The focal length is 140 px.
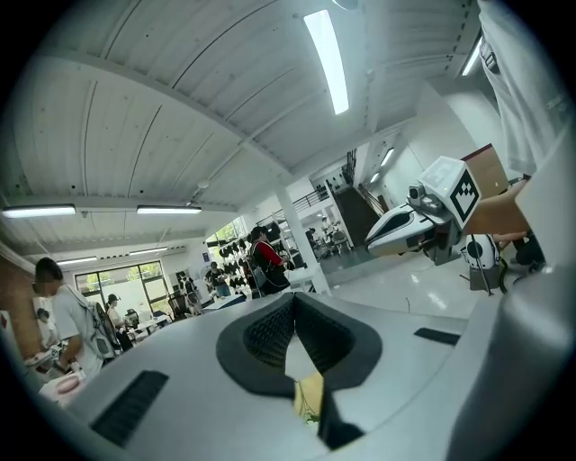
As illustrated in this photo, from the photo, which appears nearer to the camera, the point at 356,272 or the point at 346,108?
the point at 346,108

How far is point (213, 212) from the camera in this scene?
319.6 centimetres

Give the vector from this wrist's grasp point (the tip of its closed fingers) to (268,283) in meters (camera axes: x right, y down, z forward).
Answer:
(-0.260, 0.603, 1.434)

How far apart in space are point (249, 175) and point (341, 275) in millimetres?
2939

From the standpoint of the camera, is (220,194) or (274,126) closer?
(274,126)

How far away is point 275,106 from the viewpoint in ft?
4.514

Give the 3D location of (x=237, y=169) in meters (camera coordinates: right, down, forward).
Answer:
(-0.990, -1.105, 2.351)

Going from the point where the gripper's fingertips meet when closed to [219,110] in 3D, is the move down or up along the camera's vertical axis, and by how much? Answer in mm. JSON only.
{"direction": "up", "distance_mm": 1385}

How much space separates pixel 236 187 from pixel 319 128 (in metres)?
2.129

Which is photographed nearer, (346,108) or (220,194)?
(346,108)

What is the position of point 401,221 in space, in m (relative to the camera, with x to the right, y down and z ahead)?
(0.192, -0.012, 0.194)

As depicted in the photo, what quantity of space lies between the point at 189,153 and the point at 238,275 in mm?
2766

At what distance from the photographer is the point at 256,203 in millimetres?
3609

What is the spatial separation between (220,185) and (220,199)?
65.8 cm

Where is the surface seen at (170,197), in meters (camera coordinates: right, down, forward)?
(-2.305, -0.594, 2.101)

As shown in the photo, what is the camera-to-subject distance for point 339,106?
1.224 m

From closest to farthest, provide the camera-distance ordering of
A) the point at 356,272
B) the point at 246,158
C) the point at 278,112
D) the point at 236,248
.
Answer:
1. the point at 278,112
2. the point at 246,158
3. the point at 356,272
4. the point at 236,248

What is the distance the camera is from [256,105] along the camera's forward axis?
4.177 ft

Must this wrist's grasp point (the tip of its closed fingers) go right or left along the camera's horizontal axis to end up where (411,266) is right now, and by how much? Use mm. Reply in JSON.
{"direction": "right", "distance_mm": 2205}

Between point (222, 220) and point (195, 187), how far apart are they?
1919mm

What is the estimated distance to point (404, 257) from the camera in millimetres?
2269

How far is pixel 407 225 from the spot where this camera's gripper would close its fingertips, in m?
0.186

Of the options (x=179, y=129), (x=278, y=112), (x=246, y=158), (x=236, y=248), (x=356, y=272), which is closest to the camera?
(x=179, y=129)

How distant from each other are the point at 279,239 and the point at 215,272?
210.9cm

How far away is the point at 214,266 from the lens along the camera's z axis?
3.328 metres

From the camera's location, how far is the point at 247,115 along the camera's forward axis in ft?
4.492

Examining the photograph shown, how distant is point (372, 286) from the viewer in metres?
2.067
